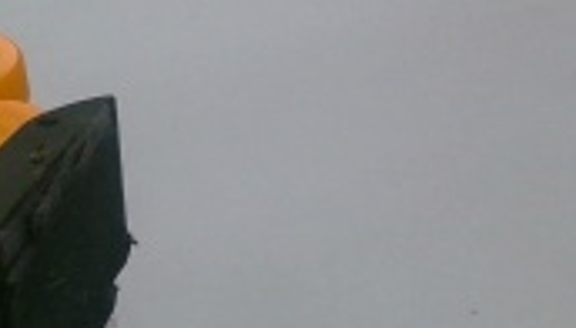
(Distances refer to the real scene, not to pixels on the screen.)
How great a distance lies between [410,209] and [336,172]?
35mm

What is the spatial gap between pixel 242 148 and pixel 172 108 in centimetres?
4.0

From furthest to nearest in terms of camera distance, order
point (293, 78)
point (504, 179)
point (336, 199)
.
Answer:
point (293, 78), point (504, 179), point (336, 199)

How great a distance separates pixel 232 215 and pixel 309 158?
4.9 centimetres

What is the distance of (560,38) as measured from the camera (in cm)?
41.5

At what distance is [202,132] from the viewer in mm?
324

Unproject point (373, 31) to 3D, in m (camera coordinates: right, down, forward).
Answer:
(0.047, -0.073, 0.396)

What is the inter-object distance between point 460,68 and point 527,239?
11.6cm

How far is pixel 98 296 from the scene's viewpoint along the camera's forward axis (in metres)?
0.086

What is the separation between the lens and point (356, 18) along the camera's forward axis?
0.405 meters

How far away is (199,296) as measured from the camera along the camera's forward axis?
0.263 metres

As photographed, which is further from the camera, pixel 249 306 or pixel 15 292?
pixel 249 306

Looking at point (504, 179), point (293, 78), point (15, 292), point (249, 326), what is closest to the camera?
point (15, 292)

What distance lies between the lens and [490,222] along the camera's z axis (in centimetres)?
30.5

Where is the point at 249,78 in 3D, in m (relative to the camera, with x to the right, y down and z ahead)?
(-0.019, -0.042, 0.355)

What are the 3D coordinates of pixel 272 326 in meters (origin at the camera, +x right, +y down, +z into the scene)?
(-0.005, 0.057, 0.257)

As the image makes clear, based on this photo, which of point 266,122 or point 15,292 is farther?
point 266,122

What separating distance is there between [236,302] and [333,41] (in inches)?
6.80

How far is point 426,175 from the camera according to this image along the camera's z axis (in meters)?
0.321

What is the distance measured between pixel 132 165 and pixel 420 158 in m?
0.127

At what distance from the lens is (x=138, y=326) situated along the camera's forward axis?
251 millimetres

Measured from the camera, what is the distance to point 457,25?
41.2 cm

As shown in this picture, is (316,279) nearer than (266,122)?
Yes
